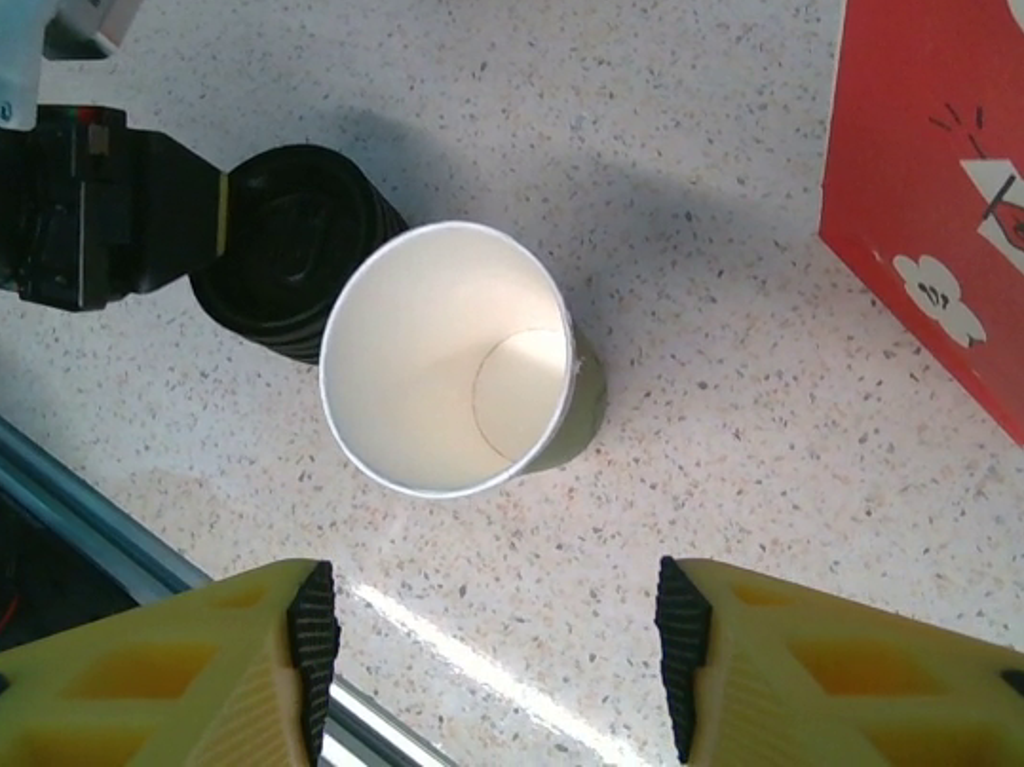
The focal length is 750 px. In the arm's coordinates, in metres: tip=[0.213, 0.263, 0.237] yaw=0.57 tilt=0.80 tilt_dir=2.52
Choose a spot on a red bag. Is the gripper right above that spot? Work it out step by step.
Red bag: at (956, 188)
Spot straight below the gripper: (696, 544)
Offset right in the image ≈ 0.082 m
Offset up in the image ≈ 0.085 m
Image right, in the arm's axes = (cos(yaw), sin(yaw)) = (cos(0.57), sin(0.57)) = (0.842, 0.540)
Image up, in the arm's axes = (-sin(yaw), cos(yaw)) = (-0.540, 0.842)
Move = offset right * image right + offset up * image up = 0.082 * (0.842, 0.540) + 0.085 * (-0.540, 0.842) = (0.023, 0.116) m
New position = tip + move = (0.213, 0.263) + (0.023, 0.116) = (0.236, 0.379) m
Distance to move = sqrt(0.023^2 + 0.116^2) = 0.118 m
Lined up (within 0.02 m)? 0.118 >= 0.02, so no
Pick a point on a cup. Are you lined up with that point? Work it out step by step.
Cup: at (462, 382)
Spot straight below the gripper: (696, 544)
Offset right in the image ≈ -0.094 m
Offset up in the image ≈ 0.070 m
Image right, in the arm's axes = (cos(yaw), sin(yaw)) = (cos(0.57), sin(0.57)) = (0.842, 0.540)
Image up, in the arm's axes = (-sin(yaw), cos(yaw)) = (-0.540, 0.842)
Move = offset right * image right + offset up * image up = -0.094 * (0.842, 0.540) + 0.070 * (-0.540, 0.842) = (-0.117, 0.008) m
New position = tip + move = (0.213, 0.263) + (-0.117, 0.008) = (0.096, 0.271) m
Distance to move = sqrt((-0.117)^2 + 0.008^2) = 0.117 m
Lined up (within 0.02 m)? 0.117 >= 0.02, so no
